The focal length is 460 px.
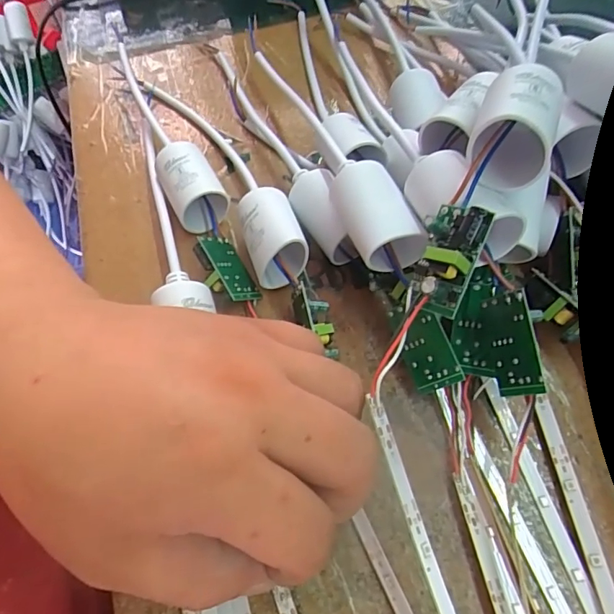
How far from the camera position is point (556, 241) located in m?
0.21

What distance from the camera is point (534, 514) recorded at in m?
0.18

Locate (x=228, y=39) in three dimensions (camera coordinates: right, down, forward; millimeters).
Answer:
(-56, -191, 331)

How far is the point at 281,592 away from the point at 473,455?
0.09m

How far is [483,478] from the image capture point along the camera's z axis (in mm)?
183

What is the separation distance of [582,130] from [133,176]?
23.1cm

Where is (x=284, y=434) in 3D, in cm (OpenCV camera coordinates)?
(-0.7, 3.7, 13.7)

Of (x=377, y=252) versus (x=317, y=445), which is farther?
(x=377, y=252)

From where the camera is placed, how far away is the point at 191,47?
1.090 ft

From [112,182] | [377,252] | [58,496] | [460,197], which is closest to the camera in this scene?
[58,496]

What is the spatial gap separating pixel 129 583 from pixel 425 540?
0.302ft

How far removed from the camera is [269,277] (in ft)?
0.74

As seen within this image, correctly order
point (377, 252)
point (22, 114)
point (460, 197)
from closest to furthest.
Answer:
point (460, 197) → point (377, 252) → point (22, 114)

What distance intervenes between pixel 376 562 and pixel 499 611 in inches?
1.72

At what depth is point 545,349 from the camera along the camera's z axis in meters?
0.21

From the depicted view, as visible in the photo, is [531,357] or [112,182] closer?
[531,357]

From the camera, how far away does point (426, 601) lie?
0.17 meters

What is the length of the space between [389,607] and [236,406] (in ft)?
0.34

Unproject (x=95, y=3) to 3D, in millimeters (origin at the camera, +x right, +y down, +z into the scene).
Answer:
(-166, -239, 365)

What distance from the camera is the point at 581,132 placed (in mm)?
196

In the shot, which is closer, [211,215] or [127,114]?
[211,215]

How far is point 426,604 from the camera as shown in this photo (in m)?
0.17

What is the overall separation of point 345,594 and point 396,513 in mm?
34
